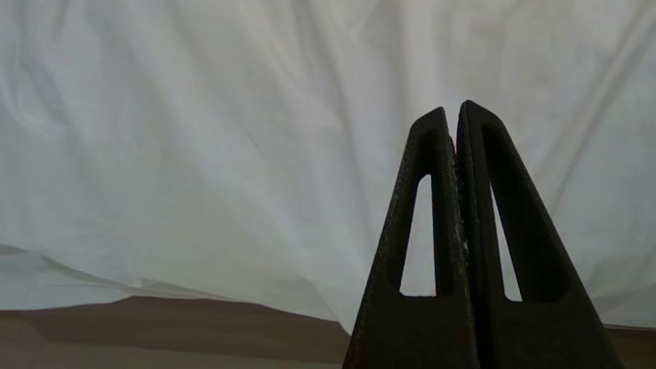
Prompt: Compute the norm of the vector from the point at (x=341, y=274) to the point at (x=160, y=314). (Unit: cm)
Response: 70.7

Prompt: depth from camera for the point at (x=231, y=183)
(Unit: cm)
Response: 34.3

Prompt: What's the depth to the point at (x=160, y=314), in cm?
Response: 97.3

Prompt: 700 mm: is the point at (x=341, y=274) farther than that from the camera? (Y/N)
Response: N

